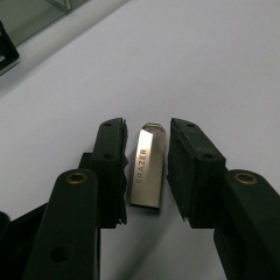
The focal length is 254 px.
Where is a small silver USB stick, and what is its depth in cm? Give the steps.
Location: (146, 168)
Edge pixels: (134, 163), (164, 166)
Span in the image = sqrt((164 - 134)^2 + (166 - 163)^2) = 30 px
Physical span ≈ 1.2 cm
Distance from the camera = focal length * physical span / span in the image = 254 * 1.2 / 30 = 10.2 cm
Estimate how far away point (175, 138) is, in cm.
8.9
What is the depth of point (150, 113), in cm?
12.5
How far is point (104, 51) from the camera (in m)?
0.145
